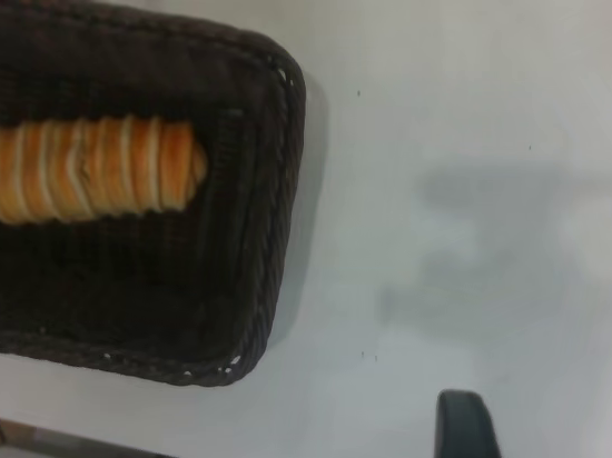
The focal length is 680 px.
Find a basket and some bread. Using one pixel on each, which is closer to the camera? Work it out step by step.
Basket: pixel (268, 222), depth ≈ 37.2 cm
Bread: pixel (95, 169), depth ≈ 41.6 cm
Comparison: 37.2 < 41.6
Answer: basket
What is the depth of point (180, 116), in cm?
45.3
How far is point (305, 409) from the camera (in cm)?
48.2
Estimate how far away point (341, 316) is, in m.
0.474
